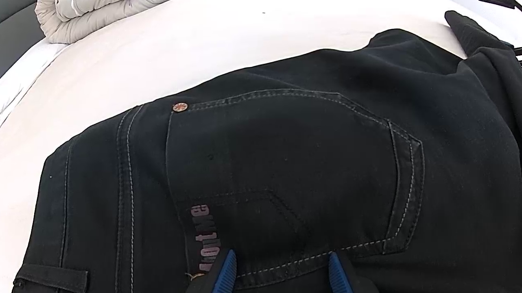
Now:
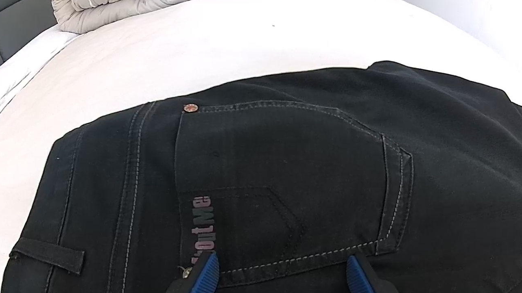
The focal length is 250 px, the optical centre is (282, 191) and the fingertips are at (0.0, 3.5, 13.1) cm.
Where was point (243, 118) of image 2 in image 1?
[237, 112]
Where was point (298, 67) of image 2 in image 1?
[294, 51]
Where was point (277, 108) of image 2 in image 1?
[272, 98]
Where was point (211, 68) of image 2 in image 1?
[203, 62]
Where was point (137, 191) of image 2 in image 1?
[134, 201]
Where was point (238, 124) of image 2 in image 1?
[231, 119]
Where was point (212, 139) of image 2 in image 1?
[205, 140]
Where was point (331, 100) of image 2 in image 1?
[331, 84]
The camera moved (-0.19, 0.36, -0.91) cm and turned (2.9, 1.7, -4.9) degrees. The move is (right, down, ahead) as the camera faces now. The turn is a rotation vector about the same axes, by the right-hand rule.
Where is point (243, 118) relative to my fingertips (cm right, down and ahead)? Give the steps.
Match in image 1: (237, 112)
Lens distortion: small
Without the rotation = (237, 112) rotated by (-2.9, -1.7, 4.9) degrees = (236, 122)
Shift in x = 236 − 243 = -7 px, too small to triangulate
Estimated depth ≈ 17.3 cm
Right of the camera ≈ -2.8 cm
Down from the camera ≈ -5.3 cm
Offset = (right, down, depth) − fingertips = (-2.8, -5.3, 17.3) − (0.0, 3.5, 13.1) = (-2.8, -8.8, 4.2) cm
If I closed now, would that point be between the fingertips? no
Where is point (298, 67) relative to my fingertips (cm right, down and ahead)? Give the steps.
Match in image 1: (294, 51)
Lens distortion: too large to triangulate
Estimated depth ≈ 28.0 cm
Right of the camera ≈ 1.9 cm
Down from the camera ≈ -15.2 cm
Offset = (right, down, depth) − fingertips = (1.9, -15.2, 28.0) − (0.0, 3.5, 13.1) = (1.9, -18.7, 14.9) cm
If I closed now, would that point be between the fingertips? no
